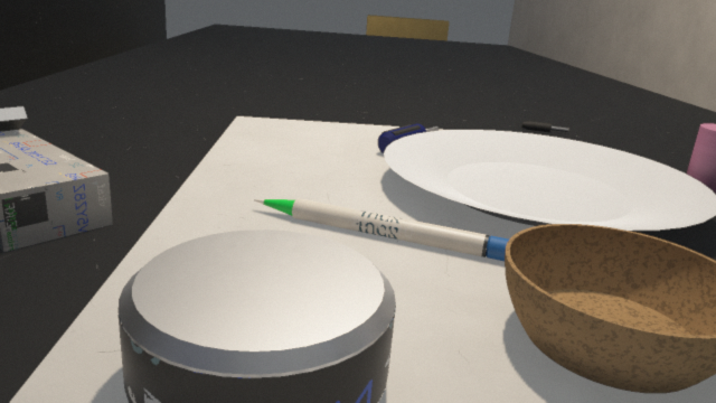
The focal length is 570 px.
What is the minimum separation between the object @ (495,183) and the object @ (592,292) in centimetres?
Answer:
2.9
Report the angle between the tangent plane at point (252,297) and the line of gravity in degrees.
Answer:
90
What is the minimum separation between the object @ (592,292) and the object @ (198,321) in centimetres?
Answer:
4.9
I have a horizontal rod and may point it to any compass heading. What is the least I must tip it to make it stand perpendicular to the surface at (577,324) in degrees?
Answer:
9
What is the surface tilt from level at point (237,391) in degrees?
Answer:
90
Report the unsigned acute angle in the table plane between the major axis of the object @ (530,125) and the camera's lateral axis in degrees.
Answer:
16
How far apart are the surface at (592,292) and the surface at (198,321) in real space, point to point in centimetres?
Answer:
17.9
